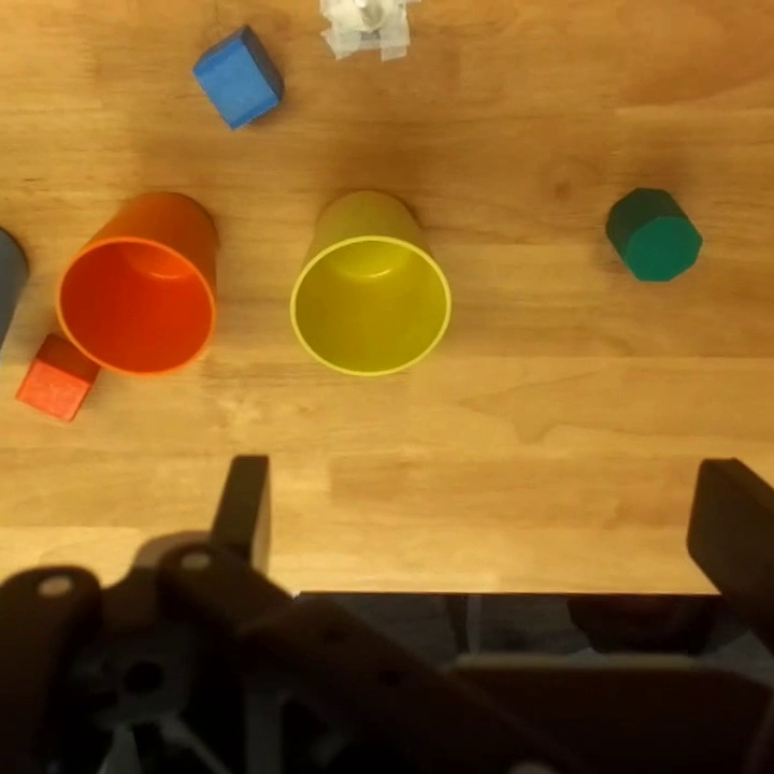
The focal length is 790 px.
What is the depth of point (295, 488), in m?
0.565
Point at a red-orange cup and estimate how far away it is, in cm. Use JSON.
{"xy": [138, 286], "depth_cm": 44.9}
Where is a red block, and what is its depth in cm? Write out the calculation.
Position in the image: (61, 374)
Opposite edges: (31, 363), (87, 393)
Span in the image = sqrt((87 - 31)^2 + (393 - 363)^2) = 64 px
Actual span: about 3.7 cm
Depth = focal length * actual span / span in the image = 790 * 3.7 / 64 = 45.7 cm
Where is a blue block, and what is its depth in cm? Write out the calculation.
Position in the image: (233, 71)
Opposite edges: (211, 99), (269, 60)
Span in the image = sqrt((269 - 211)^2 + (99 - 60)^2) = 70 px
Actual span: about 3.3 cm
Depth = focal length * actual span / span in the image = 790 * 3.3 / 70 = 37.2 cm
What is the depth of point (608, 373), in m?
0.502
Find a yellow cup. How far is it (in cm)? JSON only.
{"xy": [372, 294], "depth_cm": 44.8}
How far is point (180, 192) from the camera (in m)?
0.437
